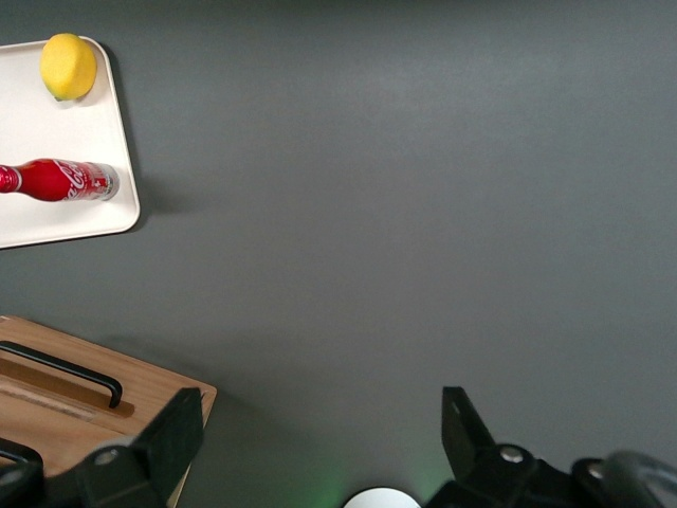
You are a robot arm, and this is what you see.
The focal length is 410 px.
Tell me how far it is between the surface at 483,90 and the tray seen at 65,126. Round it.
approximately 59cm
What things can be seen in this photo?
Lemon, red bottle, white tray, wooden object with black handles, black gripper, white round object
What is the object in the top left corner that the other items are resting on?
A white tray
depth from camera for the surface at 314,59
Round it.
approximately 56cm
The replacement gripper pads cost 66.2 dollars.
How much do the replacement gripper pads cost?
The replacement gripper pads cost 66.2 dollars.
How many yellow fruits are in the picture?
There is one yellow fruit.
